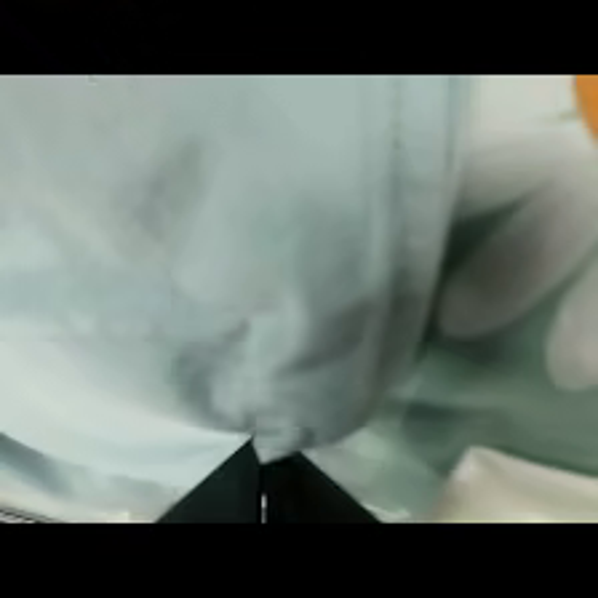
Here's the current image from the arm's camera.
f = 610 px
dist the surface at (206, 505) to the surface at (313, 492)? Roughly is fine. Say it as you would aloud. Twenty-six millimetres.
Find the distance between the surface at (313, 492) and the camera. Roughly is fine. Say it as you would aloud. One hundred forty-seven millimetres.
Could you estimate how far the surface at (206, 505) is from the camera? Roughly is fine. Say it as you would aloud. One hundred thirty-eight millimetres.
